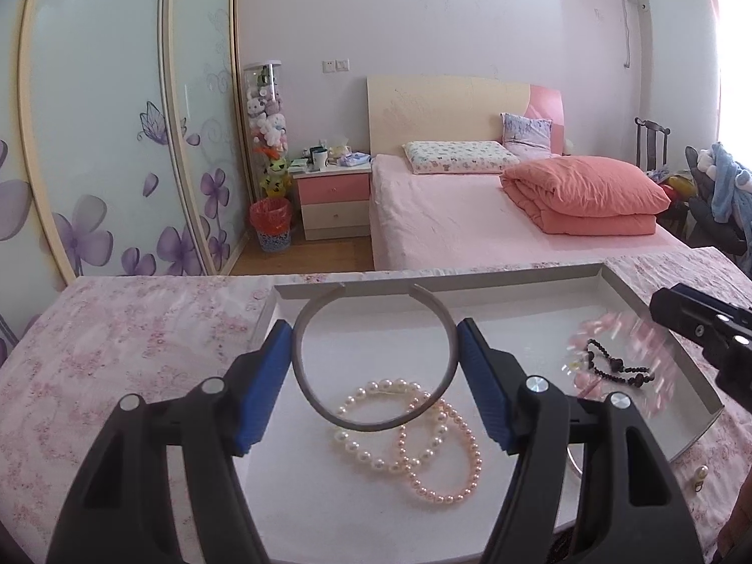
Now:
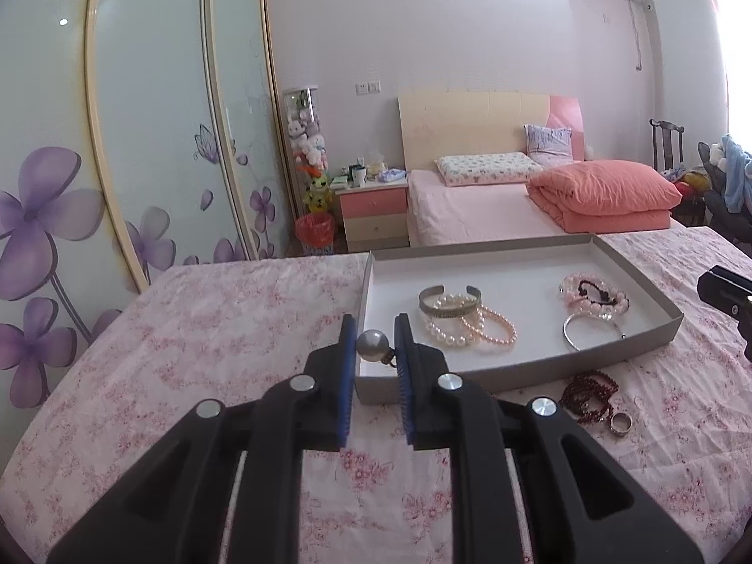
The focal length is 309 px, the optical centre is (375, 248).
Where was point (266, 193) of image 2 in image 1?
[220, 176]
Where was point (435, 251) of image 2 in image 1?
[373, 288]
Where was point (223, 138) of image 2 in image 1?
[172, 116]
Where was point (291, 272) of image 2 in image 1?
[185, 300]
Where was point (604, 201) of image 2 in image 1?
[589, 201]
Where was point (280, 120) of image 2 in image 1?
[240, 99]
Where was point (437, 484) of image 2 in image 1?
out of view
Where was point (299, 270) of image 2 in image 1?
[195, 297]
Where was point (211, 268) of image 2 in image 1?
[112, 281]
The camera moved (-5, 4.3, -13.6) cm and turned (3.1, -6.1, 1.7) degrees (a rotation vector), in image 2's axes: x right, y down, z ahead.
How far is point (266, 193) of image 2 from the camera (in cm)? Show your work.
Match in image 1: (220, 176)
Lens distortion: too large to triangulate
Estimated depth ~ 185.3 cm
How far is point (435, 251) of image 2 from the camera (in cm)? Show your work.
Match in image 1: (373, 288)
Lens distortion: small
Without the rotation = (373, 288) rotated by (-3.1, 6.1, -1.7) degrees = (408, 305)
Disparity in y = 305 - 251 = 54 px
Pixels from centre = 305 - 248 = 57 px
Depth = (focal length * move down - pixels from centre * move ahead) / disparity = (309 * 4.3 - 57 * (-13.6)) / 54 = (1328.7 - (-775.2)) / 54 = 2103.9 / 54 = 39.0 cm
